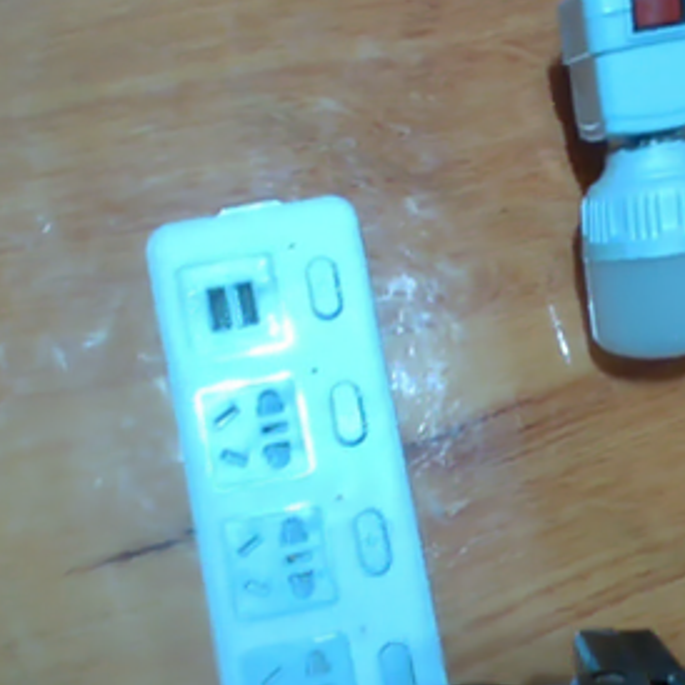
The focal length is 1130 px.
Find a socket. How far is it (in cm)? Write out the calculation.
Pixel: (286, 583)
Edge pixels: (268, 515), (289, 613)
Apparent size = √((289 - 268)² + (613 - 515)²) = 100 px
Physical size ≈ 3.2 cm
Distance from the camera = focal length · physical size / apparent size = 1130 · 3.2 / 100 = 36.2 cm
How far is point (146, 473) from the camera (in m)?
0.391
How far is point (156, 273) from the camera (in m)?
0.368
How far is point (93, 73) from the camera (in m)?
0.407
